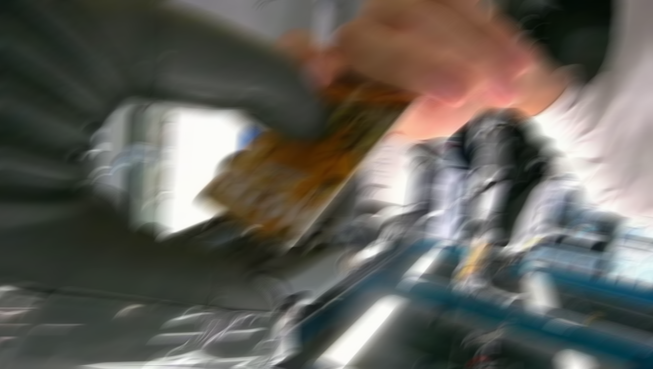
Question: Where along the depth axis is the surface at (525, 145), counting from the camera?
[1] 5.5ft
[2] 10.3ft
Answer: [1]

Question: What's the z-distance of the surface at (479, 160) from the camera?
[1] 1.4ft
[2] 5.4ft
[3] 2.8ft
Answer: [2]

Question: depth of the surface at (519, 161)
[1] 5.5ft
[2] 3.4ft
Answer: [1]

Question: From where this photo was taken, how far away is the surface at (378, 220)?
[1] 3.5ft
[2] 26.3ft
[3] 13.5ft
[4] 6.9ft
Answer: [2]

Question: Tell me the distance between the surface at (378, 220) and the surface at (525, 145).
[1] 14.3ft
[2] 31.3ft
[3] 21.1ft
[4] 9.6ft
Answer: [3]

